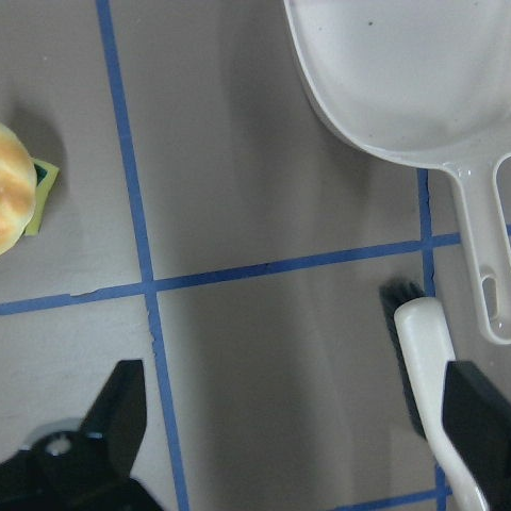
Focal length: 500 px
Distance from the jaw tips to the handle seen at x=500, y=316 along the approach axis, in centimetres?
Something like 19.3 centimetres.
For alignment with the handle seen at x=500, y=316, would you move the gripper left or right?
Going by the photo, right.
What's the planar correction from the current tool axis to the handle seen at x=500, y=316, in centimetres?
It's 15.7 centimetres to the right and 4.6 centimetres down.
